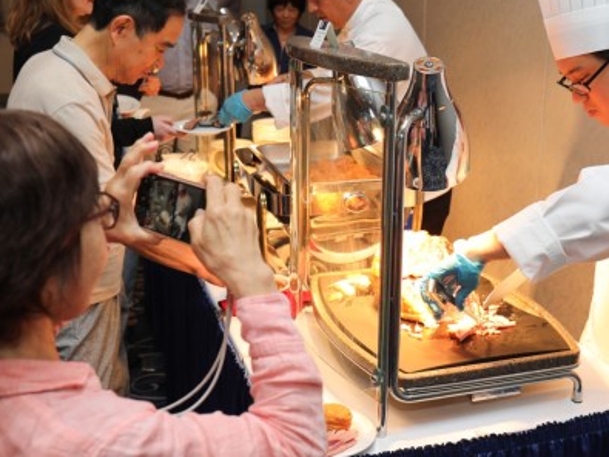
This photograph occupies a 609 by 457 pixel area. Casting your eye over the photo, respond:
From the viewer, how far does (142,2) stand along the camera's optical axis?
5.66 feet

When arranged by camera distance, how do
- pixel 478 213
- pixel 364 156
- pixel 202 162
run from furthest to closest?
1. pixel 478 213
2. pixel 202 162
3. pixel 364 156

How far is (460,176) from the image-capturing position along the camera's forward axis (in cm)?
125

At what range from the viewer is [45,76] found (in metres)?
1.64

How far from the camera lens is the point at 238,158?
88.5 inches

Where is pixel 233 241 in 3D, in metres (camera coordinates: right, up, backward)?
(-0.07, -0.01, -0.87)

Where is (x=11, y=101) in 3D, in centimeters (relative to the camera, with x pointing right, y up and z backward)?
(-56, 24, -168)

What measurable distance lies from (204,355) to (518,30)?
4.73 ft

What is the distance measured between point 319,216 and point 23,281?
0.90m

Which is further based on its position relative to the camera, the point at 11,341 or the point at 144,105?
the point at 144,105

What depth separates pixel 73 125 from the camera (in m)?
1.63

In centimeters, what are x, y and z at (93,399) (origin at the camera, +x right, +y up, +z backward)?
(-18, -14, -74)

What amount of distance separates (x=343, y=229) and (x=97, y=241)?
87cm

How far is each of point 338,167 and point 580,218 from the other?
0.52 meters

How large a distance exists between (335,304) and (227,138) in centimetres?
94

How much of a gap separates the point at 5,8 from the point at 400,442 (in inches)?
311

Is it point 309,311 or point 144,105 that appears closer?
point 309,311

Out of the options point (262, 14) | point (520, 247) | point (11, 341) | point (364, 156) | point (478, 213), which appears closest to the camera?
point (11, 341)

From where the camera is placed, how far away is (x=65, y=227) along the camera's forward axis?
0.72 m

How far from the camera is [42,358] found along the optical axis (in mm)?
764

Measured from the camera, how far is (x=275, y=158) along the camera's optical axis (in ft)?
6.52

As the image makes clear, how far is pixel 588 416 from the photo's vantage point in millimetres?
1291

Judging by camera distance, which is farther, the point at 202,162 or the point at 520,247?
the point at 202,162
